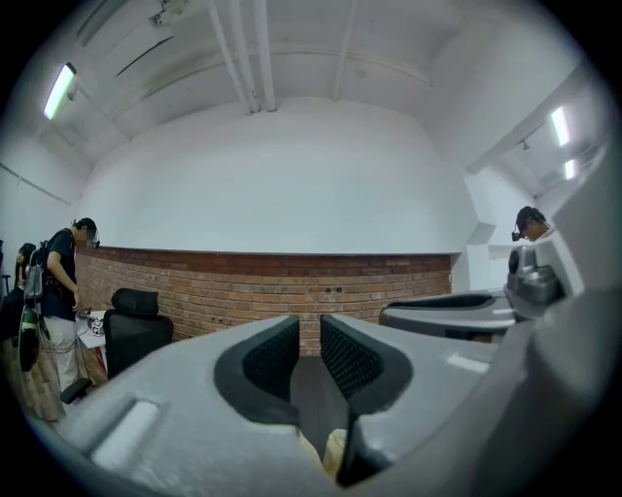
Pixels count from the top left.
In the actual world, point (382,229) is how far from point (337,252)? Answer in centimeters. 35.0 cm
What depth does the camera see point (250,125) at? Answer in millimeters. 1047 mm
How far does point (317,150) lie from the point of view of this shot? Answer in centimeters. 100.9 cm
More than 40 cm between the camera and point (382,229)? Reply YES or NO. YES
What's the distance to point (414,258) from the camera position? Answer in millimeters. 1015 mm
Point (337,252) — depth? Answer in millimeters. 872 mm
